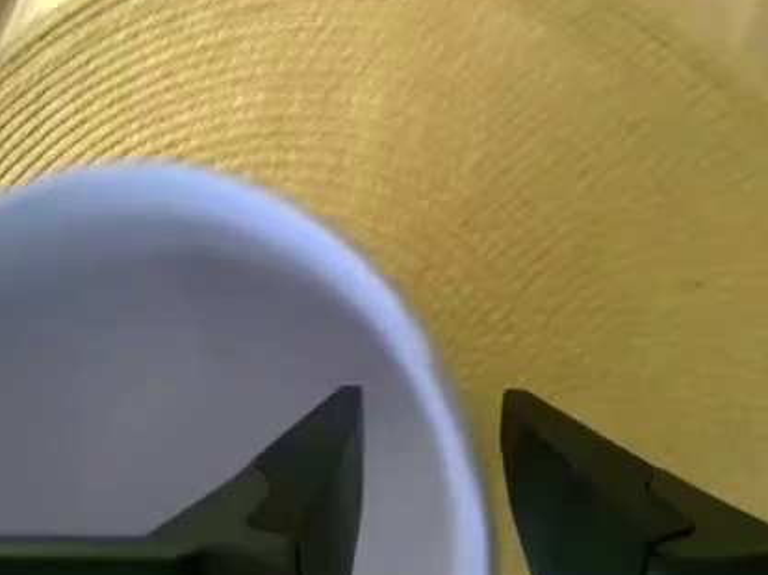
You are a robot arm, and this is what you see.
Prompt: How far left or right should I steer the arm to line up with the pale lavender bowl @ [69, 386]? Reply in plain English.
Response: 9.8 centimetres to the left, more or less.

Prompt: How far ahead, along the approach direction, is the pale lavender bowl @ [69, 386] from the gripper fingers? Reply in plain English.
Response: Close to 5.1 centimetres.

